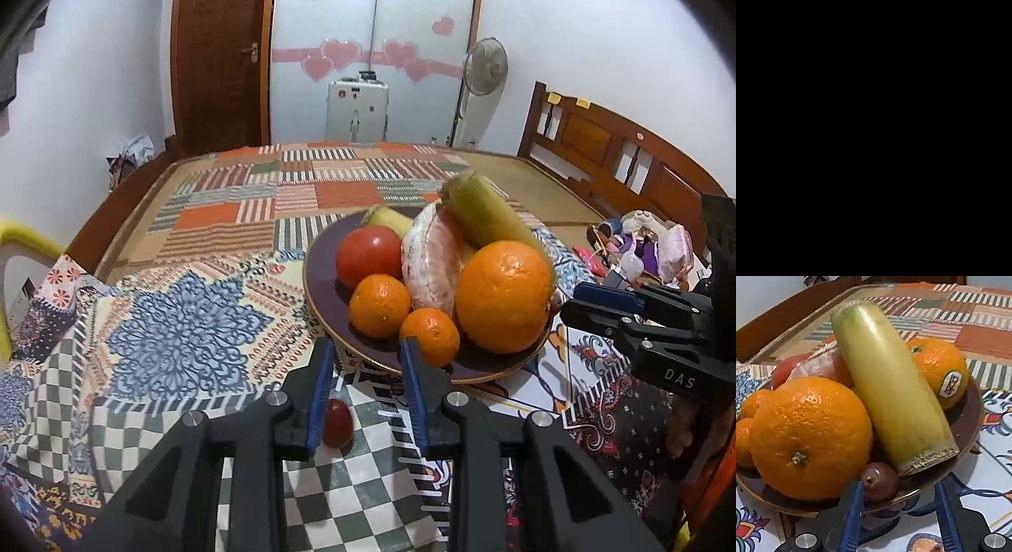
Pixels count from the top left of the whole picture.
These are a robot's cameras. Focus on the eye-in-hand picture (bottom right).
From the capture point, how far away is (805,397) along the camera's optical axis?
0.13 m

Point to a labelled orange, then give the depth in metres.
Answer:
(941,373), 0.173 metres

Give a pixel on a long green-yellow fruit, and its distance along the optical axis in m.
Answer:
(891,387), 0.142 m

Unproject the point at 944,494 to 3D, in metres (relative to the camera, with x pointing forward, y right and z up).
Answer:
(0.102, 0.026, -0.031)

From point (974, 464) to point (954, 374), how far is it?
0.06 metres

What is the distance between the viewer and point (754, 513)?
0.17 m

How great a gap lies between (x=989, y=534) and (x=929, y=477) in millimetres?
66

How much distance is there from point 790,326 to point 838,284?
14.64 inches

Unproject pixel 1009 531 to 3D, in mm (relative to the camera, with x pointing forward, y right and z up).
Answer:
(134, 75, -66)

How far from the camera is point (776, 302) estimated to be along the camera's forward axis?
1629mm

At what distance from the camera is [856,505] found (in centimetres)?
10.0

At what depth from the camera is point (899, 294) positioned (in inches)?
43.21

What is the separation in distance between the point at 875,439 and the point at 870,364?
40 millimetres

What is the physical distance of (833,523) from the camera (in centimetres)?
8.8

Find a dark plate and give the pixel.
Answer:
(969, 428)

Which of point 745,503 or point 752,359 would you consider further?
point 752,359

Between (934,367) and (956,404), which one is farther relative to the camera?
(956,404)

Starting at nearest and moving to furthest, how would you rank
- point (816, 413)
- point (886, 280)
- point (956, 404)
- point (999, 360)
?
point (816, 413) → point (956, 404) → point (999, 360) → point (886, 280)

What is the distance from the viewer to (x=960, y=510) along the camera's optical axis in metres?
0.09

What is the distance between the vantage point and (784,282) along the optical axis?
1.65 meters
